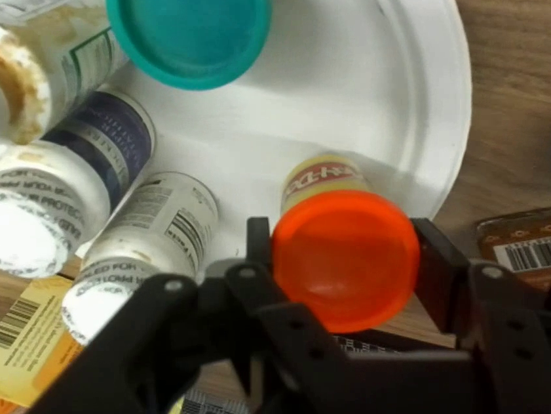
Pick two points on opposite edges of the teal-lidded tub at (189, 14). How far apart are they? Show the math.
Actual size ~ 5.0 cm
Edge pixels: (108, 16), (270, 16)
Size in pixels = 270 - 108 = 162 px
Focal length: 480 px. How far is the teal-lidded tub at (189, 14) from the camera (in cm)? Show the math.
Depth = focal length * actual size / size in pixels = 480 * 5.0 / 162 = 14.8 cm
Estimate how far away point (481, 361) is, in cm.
9.1
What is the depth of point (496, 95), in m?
0.19
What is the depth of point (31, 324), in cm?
26.8
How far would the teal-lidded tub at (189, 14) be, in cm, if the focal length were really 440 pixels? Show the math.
Depth = focal length * actual size / size in pixels = 440 * 5.0 / 162 = 13.6 cm
